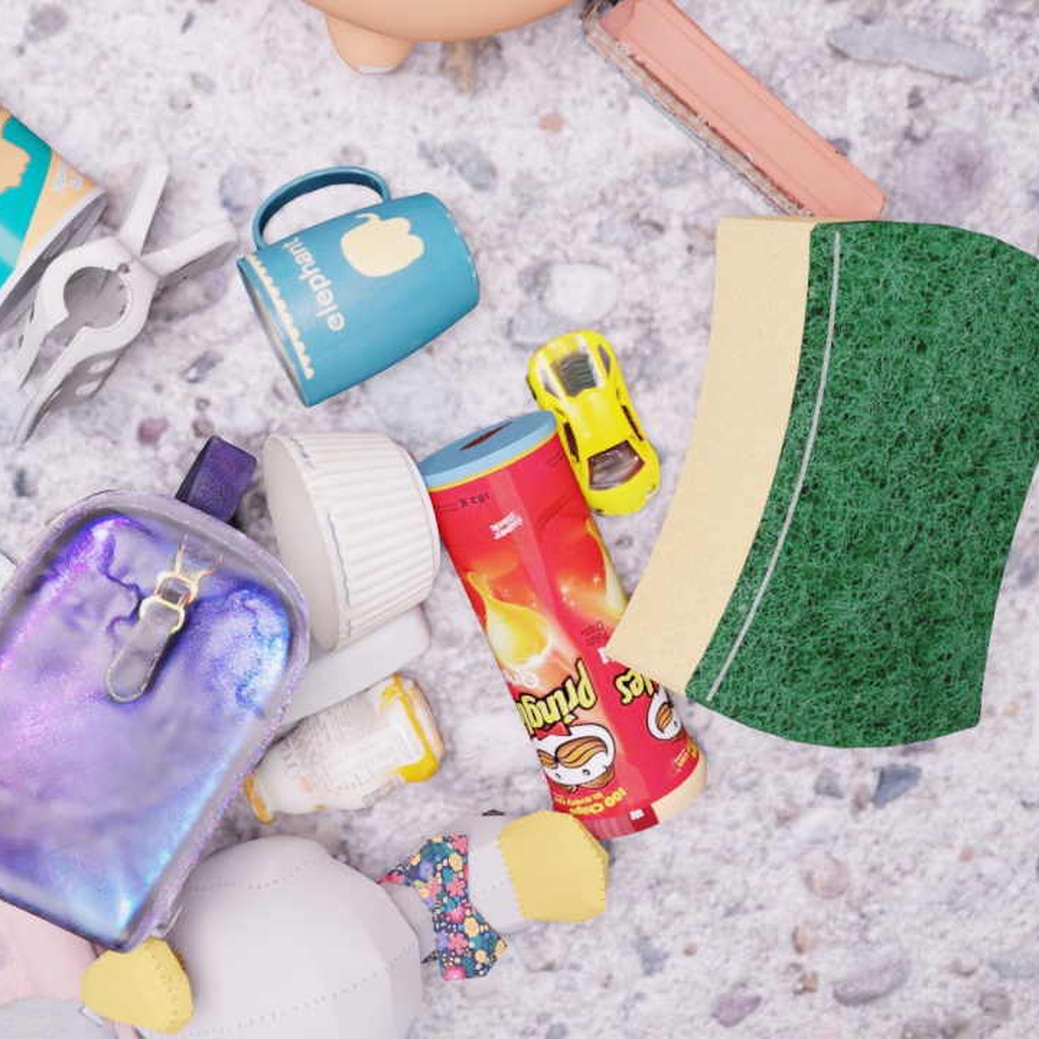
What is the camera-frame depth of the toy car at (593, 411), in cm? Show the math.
Opposite edges: (555, 338), (642, 509)
Actual size across the view ≈ 10.3 cm
Apparent size = √((642 - 555)² + (509 - 338)²) = 192 px
Focal length ≈ 1320 px
Distance from the camera = focal length × actual size / apparent size = 1320 × 10.3 / 192 = 70.8 cm
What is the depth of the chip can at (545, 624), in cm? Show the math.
Opposite edges: (477, 430), (652, 827)
Actual size across the view ≈ 22.9 cm
Apparent size = √((652 - 477)² + (827 - 430)²) = 434 px
Distance from the camera = focal length × actual size / apparent size = 1320 × 22.9 / 434 = 69.6 cm
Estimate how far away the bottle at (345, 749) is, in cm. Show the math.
Opposite edges: (252, 806), (434, 715)
Actual size across the view ≈ 11.1 cm
Apparent size = √((434 - 252)² + (806 - 715)²) = 203 px
Distance from the camera = focal length × actual size / apparent size = 1320 × 11.1 / 203 = 72.2 cm
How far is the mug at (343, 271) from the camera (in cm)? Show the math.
Opposite edges: (257, 316), (449, 214)
Actual size across the view ≈ 10.9 cm
Apparent size = √((449 - 257)² + (316 - 214)²) = 217 px
Distance from the camera = focal length × actual size / apparent size = 1320 × 10.9 / 217 = 66.3 cm
